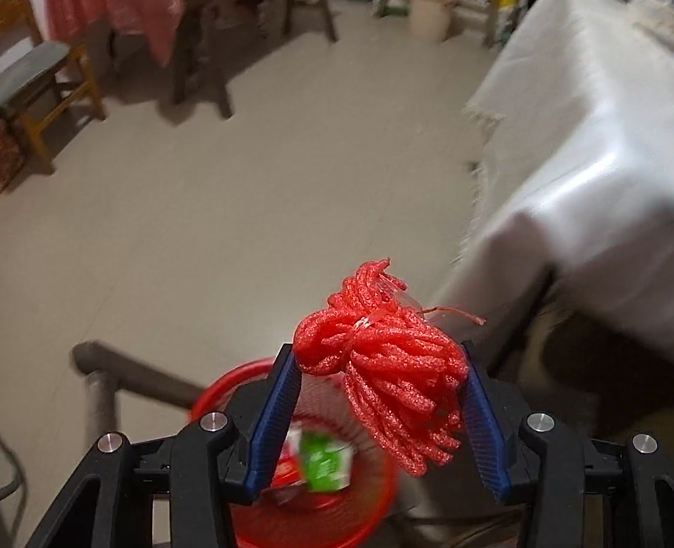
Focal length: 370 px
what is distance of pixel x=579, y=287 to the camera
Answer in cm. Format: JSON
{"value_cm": 14.0}
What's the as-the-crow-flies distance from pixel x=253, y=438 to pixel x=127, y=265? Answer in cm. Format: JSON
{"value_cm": 106.2}
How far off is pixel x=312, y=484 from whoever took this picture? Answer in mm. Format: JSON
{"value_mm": 373}
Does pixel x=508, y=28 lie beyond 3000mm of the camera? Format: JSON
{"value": false}
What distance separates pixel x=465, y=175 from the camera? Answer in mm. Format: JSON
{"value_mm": 1119}
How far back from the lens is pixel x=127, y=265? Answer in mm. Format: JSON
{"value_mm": 946}
